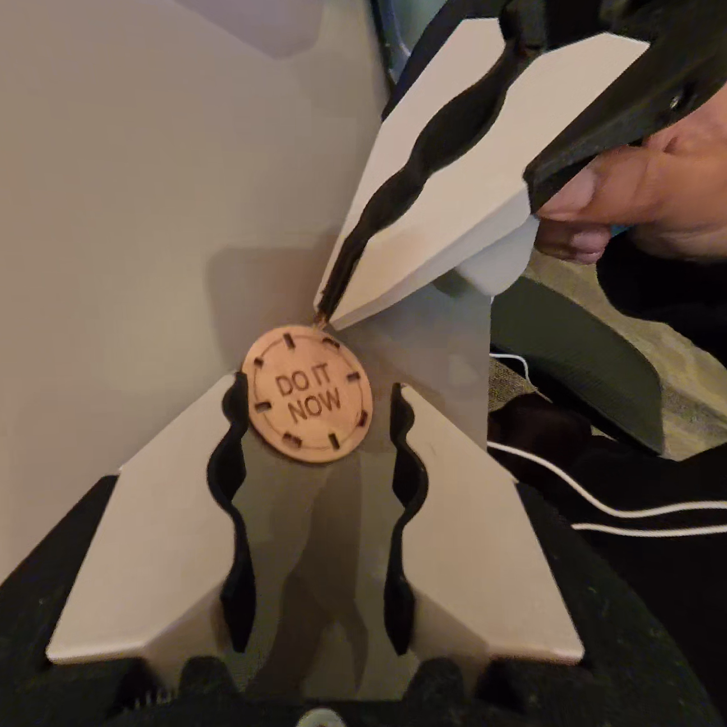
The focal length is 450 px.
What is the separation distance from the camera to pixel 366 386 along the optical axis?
0.18m

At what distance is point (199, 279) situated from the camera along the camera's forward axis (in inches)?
6.40

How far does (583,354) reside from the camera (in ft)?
1.26

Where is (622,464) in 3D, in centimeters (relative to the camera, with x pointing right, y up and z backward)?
(13.6, -5.8, -24.6)

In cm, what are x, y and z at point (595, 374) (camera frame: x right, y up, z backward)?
(18.3, -1.7, -38.0)

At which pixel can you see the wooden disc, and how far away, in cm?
[308, 395], 16.4 cm

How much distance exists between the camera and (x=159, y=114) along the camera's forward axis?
183 millimetres

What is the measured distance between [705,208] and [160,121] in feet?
0.65

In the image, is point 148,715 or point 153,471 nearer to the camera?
point 148,715

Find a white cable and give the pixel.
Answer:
(665, 533)

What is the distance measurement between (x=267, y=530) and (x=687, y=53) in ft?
0.53

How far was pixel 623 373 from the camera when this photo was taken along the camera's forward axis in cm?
40.6

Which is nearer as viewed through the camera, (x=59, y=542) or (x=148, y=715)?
(x=148, y=715)

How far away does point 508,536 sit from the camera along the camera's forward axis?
0.258 ft

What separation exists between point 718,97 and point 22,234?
0.22 metres

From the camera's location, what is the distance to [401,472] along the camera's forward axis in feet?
0.35

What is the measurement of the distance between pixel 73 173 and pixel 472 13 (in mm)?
138

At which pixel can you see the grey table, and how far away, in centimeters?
(53, 240), 14.1 centimeters

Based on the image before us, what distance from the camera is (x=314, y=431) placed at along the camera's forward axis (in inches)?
6.25
